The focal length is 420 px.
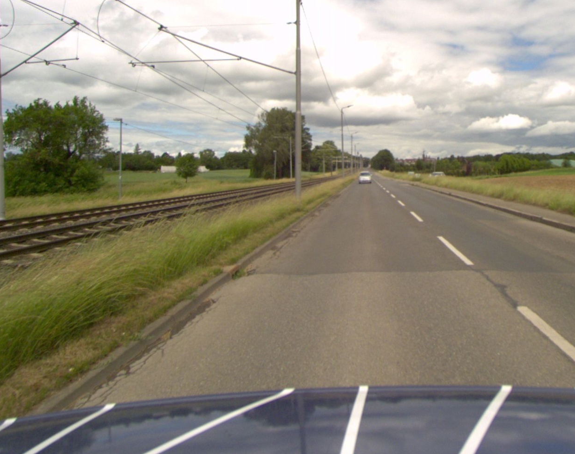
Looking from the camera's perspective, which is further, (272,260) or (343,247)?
(343,247)

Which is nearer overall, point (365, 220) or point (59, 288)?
point (59, 288)

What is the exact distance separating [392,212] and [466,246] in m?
7.43

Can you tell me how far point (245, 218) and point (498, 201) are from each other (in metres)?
15.1

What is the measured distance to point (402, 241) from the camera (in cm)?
981

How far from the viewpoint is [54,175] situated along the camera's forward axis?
37954 millimetres

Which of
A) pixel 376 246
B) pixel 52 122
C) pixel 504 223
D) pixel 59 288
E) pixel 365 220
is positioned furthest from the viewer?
pixel 52 122

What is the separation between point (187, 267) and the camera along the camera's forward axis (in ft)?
22.7

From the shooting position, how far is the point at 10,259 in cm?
961

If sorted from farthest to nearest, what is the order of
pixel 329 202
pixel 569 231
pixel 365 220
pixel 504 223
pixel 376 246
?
pixel 329 202, pixel 365 220, pixel 504 223, pixel 569 231, pixel 376 246

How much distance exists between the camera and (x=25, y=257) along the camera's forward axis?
9.96 m

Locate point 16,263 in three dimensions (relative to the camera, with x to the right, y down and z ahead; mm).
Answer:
(-5212, 645, 9742)

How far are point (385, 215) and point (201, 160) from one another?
49.7 meters

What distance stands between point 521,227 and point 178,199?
21.1 m

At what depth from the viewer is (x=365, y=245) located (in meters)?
9.63

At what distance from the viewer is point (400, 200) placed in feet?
70.9

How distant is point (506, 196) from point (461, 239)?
12.8m

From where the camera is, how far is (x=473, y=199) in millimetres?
20796

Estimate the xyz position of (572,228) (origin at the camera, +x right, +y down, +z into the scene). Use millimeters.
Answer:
(7665, 105, 10232)

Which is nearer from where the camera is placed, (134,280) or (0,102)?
(134,280)

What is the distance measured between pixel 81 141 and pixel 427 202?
3023 cm

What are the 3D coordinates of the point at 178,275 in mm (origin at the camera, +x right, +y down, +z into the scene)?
(-1476, 653, 6620)

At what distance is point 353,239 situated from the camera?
1036cm
